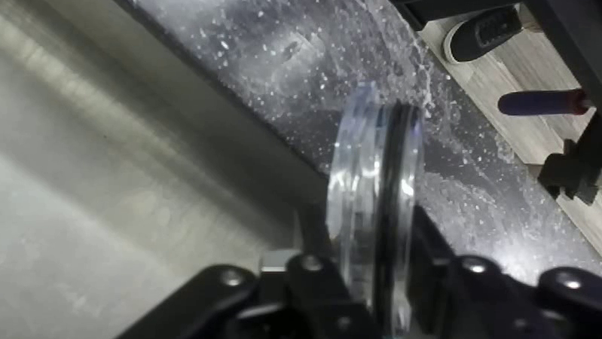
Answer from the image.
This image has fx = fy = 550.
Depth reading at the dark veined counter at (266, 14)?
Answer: about 232 mm
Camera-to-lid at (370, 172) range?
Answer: about 153 mm
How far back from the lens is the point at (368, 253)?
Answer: about 152 mm
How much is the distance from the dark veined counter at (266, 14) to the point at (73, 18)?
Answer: about 111 mm
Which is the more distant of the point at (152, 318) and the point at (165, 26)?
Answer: the point at (165, 26)
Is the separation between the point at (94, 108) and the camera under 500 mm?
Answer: yes
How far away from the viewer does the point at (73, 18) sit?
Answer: about 275 mm
